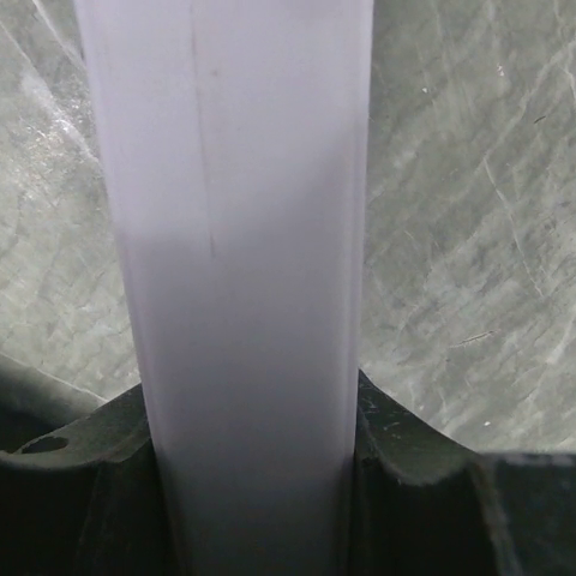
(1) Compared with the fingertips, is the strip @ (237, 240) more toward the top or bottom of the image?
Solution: The strip @ (237, 240) is closer to the top edge than the fingertips.
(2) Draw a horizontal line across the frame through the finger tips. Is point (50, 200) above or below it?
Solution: Point (50, 200) appears above the finger tips in the frame.
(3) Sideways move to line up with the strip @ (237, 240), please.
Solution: Close to 1 mm left.
